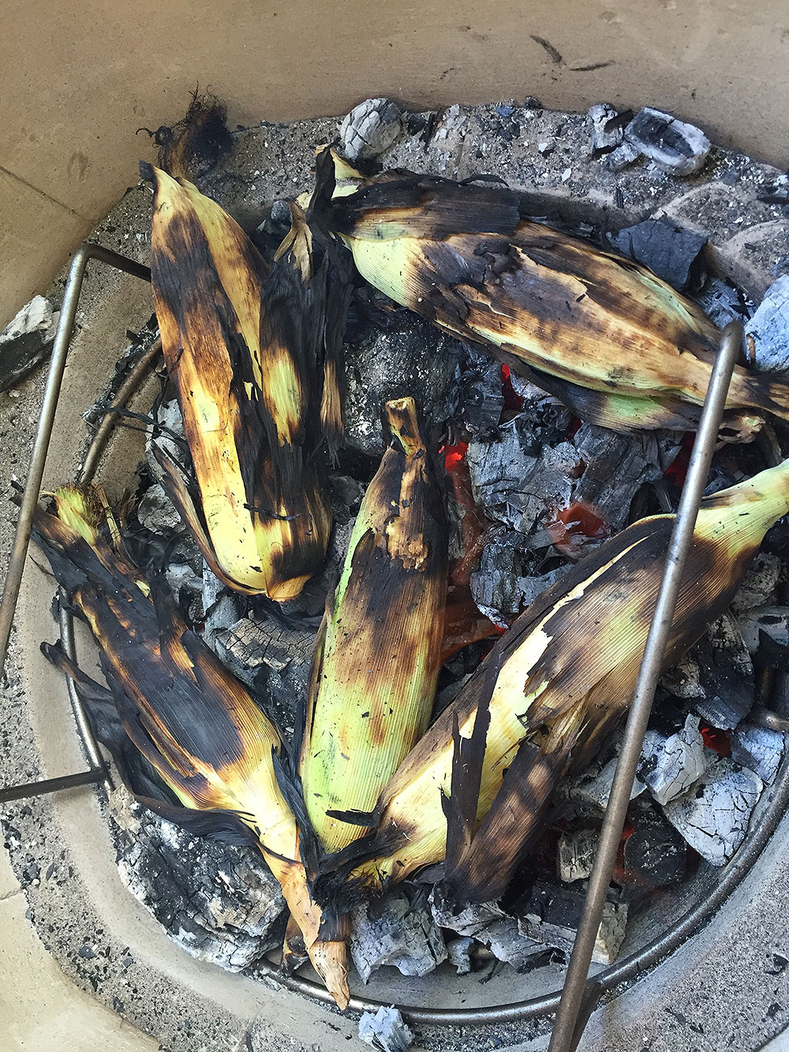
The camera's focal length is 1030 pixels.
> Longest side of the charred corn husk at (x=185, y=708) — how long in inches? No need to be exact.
approximately 10 inches
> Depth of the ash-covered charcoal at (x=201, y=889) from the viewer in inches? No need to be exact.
approximately 18 inches
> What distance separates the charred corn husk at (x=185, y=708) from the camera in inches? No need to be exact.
approximately 17 inches
